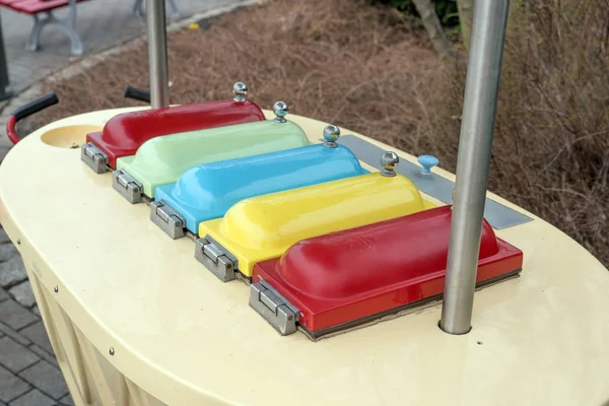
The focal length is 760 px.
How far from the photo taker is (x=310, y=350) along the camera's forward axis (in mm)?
1176

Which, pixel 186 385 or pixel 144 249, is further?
pixel 144 249

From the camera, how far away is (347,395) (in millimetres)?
1085

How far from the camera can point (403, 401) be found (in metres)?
1.08

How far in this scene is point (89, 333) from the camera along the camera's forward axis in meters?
1.28

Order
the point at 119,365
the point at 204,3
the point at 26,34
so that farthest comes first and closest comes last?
the point at 204,3, the point at 26,34, the point at 119,365

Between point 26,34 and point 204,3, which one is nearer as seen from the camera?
point 26,34

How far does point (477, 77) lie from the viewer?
1006 mm

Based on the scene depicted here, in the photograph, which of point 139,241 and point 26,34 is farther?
point 26,34

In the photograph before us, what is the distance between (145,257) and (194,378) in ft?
1.31

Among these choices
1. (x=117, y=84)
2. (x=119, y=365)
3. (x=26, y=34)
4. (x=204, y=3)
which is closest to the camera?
(x=119, y=365)

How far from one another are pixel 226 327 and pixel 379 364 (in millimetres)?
259

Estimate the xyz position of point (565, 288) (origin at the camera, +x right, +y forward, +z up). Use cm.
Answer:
(48, 140, -16)

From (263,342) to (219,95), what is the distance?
3.57 meters

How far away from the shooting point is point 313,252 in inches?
49.0

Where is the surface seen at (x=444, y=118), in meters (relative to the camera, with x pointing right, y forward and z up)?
(0.66, 3.61, 0.40)

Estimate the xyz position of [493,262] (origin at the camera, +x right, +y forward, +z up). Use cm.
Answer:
(34, 137, -11)

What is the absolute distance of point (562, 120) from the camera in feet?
9.80

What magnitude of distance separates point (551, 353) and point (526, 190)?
1879 mm

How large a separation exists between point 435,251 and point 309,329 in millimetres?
280

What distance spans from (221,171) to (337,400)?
63 cm

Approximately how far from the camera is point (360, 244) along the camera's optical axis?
4.20 feet

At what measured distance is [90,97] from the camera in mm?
4758
